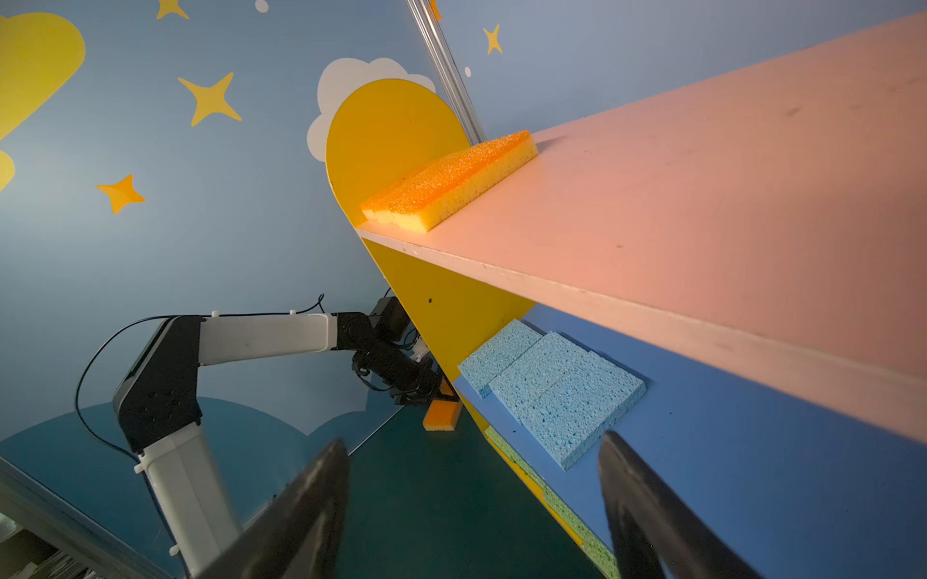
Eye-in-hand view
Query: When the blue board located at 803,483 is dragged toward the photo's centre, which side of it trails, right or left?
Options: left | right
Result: right
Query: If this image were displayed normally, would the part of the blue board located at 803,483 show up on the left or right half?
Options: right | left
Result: right
